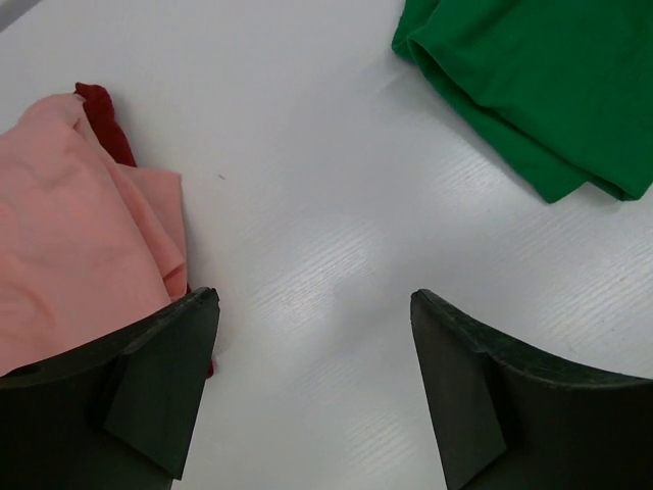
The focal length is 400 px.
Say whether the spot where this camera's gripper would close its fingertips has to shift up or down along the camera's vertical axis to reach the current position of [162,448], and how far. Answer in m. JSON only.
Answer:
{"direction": "down", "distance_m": 0.034}

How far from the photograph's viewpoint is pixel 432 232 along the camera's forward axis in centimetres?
30.6

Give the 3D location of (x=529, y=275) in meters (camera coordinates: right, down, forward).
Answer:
(0.148, 0.018, 0.294)

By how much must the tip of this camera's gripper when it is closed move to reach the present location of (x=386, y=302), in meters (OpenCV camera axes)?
(0.050, 0.024, 0.158)

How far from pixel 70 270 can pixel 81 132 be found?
3.88 inches

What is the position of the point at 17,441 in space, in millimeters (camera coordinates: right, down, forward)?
(-45, 27, 57)

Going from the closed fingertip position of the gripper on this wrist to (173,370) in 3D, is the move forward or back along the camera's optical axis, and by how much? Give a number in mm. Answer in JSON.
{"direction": "back", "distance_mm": 42}

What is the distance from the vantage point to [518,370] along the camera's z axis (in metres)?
0.070

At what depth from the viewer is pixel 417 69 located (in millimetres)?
314

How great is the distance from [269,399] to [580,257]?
258 mm

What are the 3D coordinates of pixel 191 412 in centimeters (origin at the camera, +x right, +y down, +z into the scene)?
(-4.2, 4.9, 12.0)

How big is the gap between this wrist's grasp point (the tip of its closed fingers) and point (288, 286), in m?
0.173

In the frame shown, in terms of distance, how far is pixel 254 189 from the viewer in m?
0.328

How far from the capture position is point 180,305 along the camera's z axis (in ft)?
0.392

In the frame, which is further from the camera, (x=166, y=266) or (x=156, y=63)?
(x=156, y=63)

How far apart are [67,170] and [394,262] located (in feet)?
0.783

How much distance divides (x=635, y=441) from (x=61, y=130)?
0.318 m

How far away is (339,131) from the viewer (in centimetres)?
32.1

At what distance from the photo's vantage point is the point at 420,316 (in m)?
0.132

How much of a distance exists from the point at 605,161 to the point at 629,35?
0.089 metres

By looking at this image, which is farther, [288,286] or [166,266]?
[288,286]

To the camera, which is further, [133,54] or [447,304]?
[133,54]

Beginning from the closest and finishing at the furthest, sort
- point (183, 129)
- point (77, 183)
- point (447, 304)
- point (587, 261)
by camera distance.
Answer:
point (447, 304), point (77, 183), point (587, 261), point (183, 129)

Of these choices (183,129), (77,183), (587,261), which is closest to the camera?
(77,183)

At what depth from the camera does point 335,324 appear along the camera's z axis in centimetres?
31.2

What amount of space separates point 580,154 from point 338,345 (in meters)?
0.221

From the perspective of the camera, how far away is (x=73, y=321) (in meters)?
0.294
